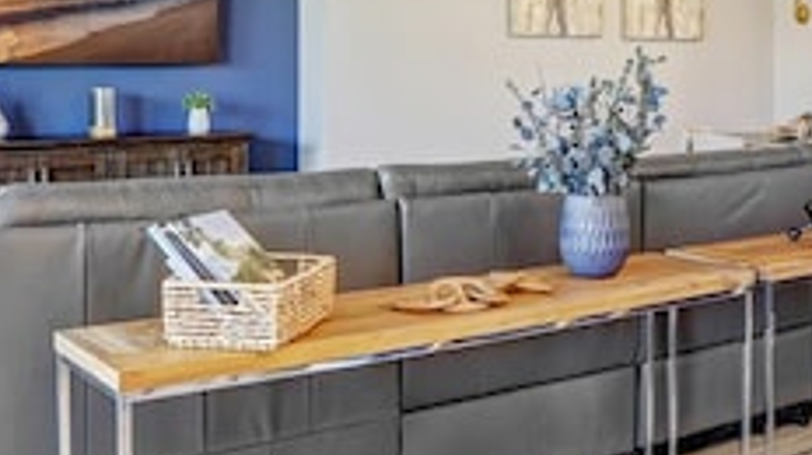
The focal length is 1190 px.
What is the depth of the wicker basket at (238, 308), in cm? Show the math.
Edge pixels: (159, 301), (335, 301)
Actual size ~ 32.2 cm
Size in the image = 335 - 159 = 176 px
Depth = focal length * actual size / size in the image = 1190 * 32.2 / 176 = 217.7 cm
